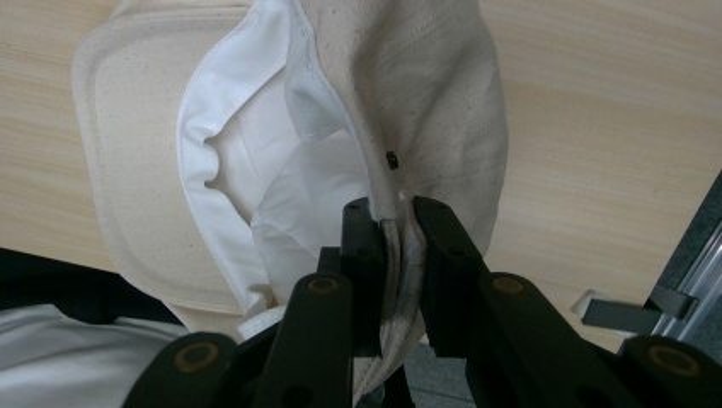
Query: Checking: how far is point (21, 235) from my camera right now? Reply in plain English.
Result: It's 28 cm away.
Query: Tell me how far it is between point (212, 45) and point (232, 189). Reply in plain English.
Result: Somewhere around 9 cm.
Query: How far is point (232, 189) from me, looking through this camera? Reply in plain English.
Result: It's about 24 cm away.
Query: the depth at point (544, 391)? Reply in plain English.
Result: It's about 5 cm away.
